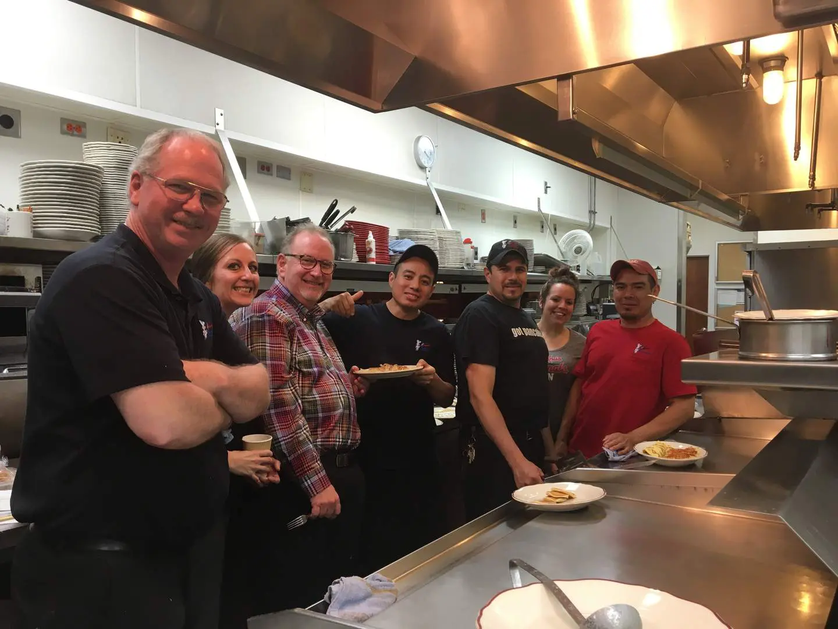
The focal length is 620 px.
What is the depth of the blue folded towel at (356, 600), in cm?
110.6
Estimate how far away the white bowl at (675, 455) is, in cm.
195.9
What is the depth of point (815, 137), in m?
1.884
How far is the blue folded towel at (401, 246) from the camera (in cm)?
407.4
